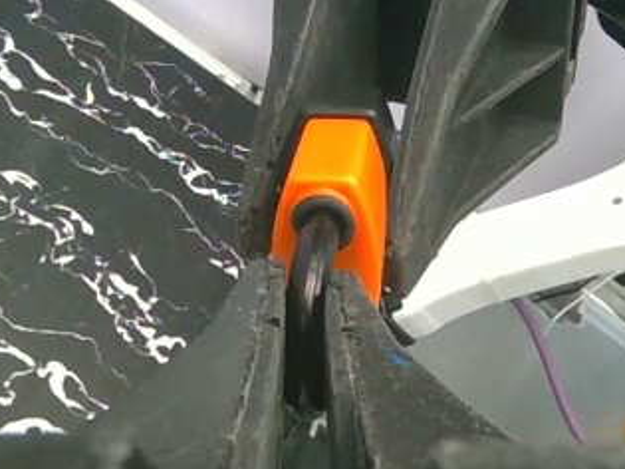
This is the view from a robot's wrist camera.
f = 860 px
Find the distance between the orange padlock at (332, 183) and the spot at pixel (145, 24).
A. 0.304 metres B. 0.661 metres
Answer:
B.
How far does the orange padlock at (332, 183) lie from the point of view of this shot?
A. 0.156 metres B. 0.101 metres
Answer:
A.
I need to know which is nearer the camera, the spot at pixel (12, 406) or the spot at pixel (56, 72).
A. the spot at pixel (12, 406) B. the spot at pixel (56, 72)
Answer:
A.
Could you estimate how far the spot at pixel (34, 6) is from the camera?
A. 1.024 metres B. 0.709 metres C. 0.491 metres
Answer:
B.
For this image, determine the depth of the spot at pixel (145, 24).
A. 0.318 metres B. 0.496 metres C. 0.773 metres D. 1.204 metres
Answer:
C.
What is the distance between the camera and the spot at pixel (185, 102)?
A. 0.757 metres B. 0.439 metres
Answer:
A.
